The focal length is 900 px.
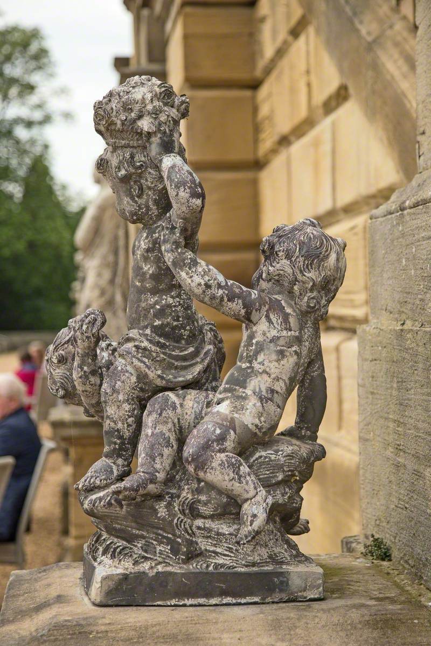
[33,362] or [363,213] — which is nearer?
[363,213]

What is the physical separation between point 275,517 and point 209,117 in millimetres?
4629

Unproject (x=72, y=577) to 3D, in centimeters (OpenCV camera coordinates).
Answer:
(-41, 73, 257)

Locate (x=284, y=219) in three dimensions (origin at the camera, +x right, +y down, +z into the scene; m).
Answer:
(0.46, -0.70, 6.08)

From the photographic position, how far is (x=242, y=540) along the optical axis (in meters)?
2.23

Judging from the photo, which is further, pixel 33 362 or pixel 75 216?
pixel 75 216

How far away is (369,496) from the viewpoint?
297 centimetres

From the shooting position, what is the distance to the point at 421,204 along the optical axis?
2.54m

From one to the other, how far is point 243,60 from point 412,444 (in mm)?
4620

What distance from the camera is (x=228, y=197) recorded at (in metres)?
6.68

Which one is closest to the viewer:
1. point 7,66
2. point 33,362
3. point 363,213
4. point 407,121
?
point 407,121

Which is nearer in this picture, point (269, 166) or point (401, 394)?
point (401, 394)

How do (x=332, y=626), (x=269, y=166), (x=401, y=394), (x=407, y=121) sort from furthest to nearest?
(x=269, y=166) > (x=407, y=121) > (x=401, y=394) > (x=332, y=626)

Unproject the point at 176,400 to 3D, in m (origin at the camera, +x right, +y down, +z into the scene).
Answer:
(-0.10, 0.20, 2.33)

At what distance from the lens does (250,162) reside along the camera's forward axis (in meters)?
6.68

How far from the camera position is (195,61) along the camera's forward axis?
645 cm

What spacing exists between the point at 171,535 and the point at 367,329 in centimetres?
104

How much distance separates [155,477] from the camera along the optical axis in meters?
2.26

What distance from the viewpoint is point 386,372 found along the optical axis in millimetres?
2771

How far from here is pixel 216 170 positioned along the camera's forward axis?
6.65 m

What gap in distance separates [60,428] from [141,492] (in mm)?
4234

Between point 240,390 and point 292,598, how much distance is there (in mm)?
546

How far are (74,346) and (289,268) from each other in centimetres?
62
